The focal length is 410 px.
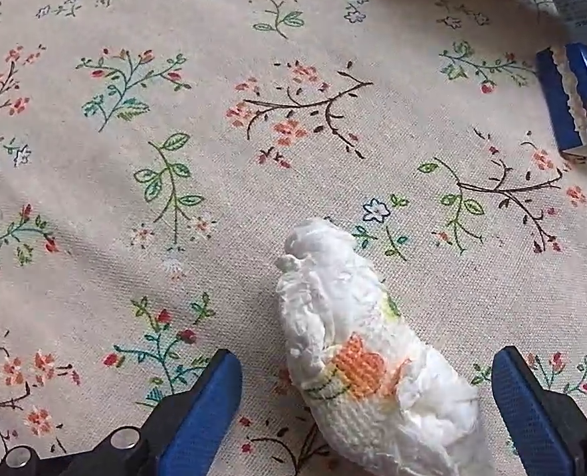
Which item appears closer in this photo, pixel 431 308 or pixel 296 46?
pixel 431 308

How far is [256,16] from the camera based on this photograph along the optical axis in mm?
164

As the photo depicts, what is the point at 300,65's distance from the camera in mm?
155

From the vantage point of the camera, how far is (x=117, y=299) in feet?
0.414

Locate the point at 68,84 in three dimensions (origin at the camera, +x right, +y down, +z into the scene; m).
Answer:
(-0.102, -0.067, 0.153)

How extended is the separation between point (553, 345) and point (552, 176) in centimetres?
6.8

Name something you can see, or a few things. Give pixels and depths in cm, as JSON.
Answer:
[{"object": "floral tablecloth", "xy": [110, 145], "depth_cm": 14.3}]

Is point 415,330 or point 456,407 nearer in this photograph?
point 456,407

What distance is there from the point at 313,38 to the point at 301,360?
0.131 m

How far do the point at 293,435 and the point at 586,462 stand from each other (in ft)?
0.268

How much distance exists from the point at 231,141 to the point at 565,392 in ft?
0.492

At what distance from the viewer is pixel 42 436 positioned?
11.1 cm

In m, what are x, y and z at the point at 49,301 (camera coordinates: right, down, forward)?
(-0.087, 0.021, 0.125)

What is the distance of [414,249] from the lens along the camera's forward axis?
131 millimetres

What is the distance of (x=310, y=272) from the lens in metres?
0.101

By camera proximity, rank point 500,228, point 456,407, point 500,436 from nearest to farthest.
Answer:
point 456,407 → point 500,436 → point 500,228

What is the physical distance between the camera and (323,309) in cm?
9.7

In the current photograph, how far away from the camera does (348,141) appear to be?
14.4 cm
